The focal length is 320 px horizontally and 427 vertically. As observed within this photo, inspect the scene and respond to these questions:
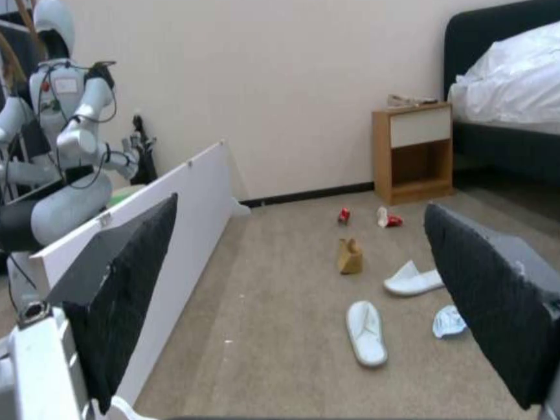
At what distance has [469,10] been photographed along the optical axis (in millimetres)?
2117

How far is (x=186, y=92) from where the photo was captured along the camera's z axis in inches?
89.15

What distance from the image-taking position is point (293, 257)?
1.595m

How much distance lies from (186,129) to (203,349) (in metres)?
1.548

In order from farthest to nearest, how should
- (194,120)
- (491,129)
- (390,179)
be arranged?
(194,120)
(390,179)
(491,129)

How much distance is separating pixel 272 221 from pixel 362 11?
1.218m

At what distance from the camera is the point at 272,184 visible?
2.383 m

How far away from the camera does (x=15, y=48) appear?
2505 mm

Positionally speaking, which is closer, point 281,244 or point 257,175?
point 281,244

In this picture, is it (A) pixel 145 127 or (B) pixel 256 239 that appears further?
(A) pixel 145 127

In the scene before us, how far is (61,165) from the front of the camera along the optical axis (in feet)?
4.817

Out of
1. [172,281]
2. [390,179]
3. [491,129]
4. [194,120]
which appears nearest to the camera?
[172,281]

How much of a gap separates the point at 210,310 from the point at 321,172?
1331 millimetres

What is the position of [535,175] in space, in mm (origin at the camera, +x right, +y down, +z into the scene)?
(1181, -119, 1454)

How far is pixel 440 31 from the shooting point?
2.142m

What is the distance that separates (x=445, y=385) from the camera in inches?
31.98

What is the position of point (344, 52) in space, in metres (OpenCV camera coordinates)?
(0.449, -0.816, 2.181)

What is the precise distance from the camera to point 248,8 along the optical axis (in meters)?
2.137

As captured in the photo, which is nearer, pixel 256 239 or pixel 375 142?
pixel 256 239

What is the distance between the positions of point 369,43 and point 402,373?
178.4 cm

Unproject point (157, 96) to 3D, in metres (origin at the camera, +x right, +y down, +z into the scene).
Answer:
(-0.883, -0.615, 2.277)

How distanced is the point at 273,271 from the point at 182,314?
437mm

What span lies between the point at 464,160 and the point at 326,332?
1.758 m
